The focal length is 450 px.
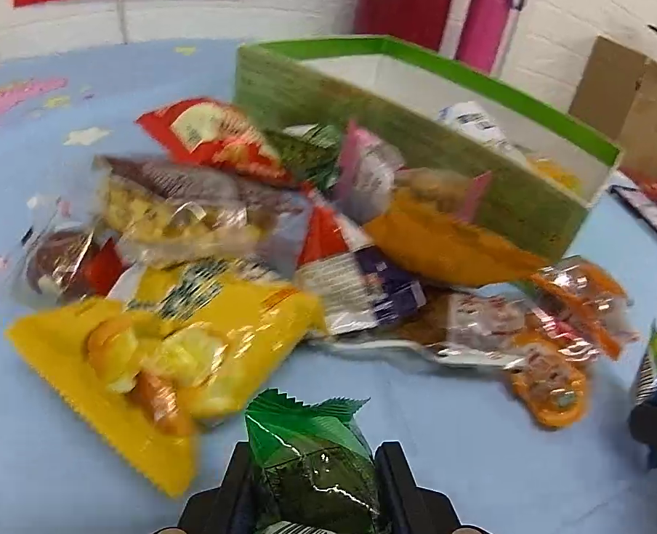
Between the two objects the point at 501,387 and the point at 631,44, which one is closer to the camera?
the point at 501,387

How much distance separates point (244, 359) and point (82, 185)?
0.199 meters

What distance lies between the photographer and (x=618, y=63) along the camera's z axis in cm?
69.0

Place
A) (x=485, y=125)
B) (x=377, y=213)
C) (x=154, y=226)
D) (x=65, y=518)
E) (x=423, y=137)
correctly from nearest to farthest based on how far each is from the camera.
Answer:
(x=65, y=518)
(x=154, y=226)
(x=377, y=213)
(x=423, y=137)
(x=485, y=125)

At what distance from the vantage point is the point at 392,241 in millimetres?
182

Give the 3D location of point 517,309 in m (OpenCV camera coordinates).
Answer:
(0.090, 0.018, 0.199)

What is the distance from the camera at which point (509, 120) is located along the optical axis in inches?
15.98

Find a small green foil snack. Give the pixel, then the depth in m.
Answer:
[312, 503], 0.089 m

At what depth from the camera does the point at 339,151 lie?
250mm

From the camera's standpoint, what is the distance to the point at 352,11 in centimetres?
64.6

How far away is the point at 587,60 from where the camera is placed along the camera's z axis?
76.6 cm

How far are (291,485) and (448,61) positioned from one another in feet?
1.453

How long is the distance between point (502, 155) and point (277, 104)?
172 millimetres

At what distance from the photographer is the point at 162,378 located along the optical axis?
130 mm

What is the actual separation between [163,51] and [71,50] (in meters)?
0.169

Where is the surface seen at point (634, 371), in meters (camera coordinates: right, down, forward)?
(0.186, 0.055, 0.219)

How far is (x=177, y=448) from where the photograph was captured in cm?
12.8

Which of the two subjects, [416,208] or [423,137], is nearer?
[416,208]
